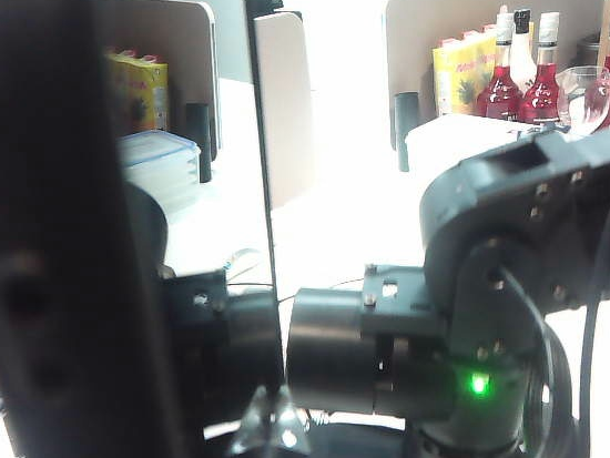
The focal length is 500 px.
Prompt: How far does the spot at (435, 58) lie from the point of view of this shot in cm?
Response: 105.4 cm

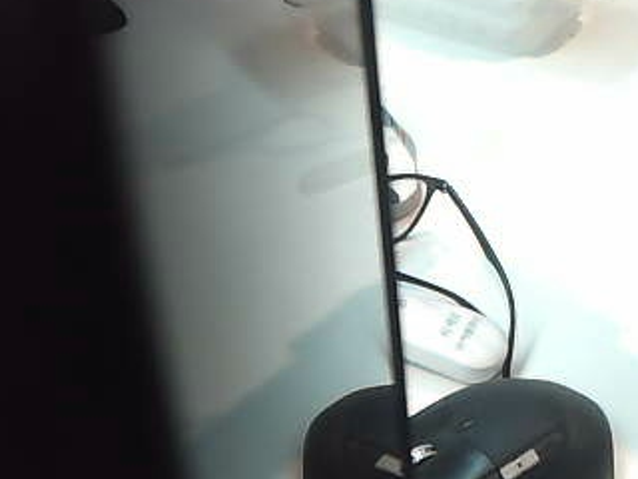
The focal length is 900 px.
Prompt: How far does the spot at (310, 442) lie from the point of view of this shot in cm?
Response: 38.8 cm

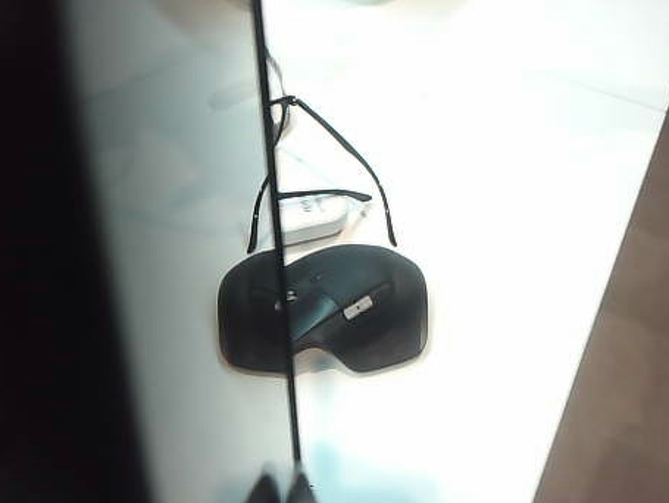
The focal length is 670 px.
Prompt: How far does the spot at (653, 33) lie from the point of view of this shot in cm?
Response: 72.8 cm

